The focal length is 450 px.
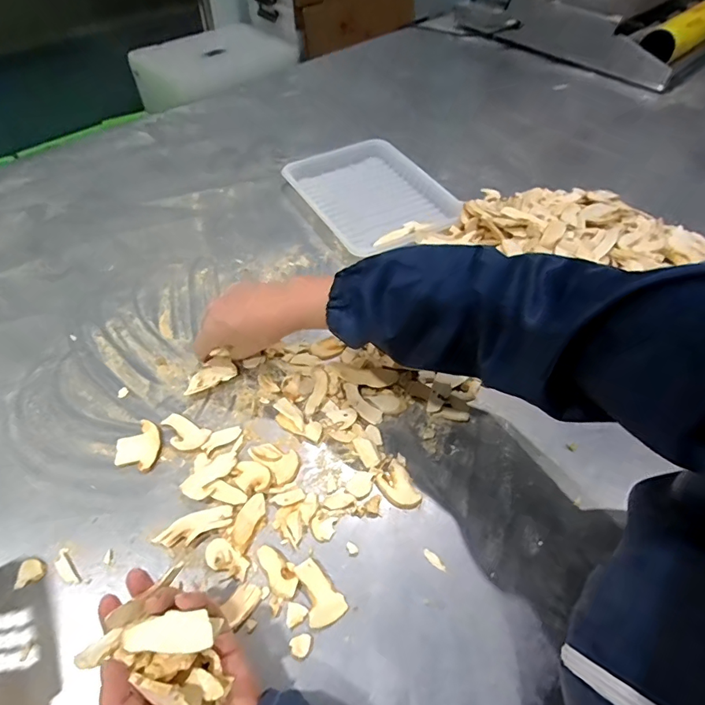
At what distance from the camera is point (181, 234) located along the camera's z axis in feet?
2.189

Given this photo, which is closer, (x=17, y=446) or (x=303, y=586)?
(x=303, y=586)

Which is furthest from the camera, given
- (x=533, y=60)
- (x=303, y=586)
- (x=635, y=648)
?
(x=533, y=60)

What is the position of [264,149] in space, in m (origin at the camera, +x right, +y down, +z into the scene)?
(-0.163, -0.376, 0.829)

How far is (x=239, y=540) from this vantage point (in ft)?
1.272

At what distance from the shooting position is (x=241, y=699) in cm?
28.7

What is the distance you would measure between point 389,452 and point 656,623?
10.04 inches

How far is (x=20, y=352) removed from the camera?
514 mm

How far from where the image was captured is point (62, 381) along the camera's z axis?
19.32 inches

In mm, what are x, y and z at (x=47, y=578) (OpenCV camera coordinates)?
(-254, 188, 373)

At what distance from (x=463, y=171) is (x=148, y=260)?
528mm

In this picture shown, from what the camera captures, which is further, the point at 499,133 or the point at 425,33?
the point at 425,33

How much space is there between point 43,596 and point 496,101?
1.119m

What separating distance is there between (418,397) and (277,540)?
0.669ft

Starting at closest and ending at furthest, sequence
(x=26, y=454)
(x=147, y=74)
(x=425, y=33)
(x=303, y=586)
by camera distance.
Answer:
(x=303, y=586) < (x=26, y=454) < (x=425, y=33) < (x=147, y=74)

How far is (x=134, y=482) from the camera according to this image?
0.425m

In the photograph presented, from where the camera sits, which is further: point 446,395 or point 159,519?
point 446,395

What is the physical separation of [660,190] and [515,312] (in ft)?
2.413

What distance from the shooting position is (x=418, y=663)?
34.4 centimetres

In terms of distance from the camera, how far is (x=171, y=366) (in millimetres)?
508

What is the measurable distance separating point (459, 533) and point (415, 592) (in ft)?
0.211

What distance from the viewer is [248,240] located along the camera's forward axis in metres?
0.658

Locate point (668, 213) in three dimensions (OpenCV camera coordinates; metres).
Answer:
(0.606, -0.266, 0.856)
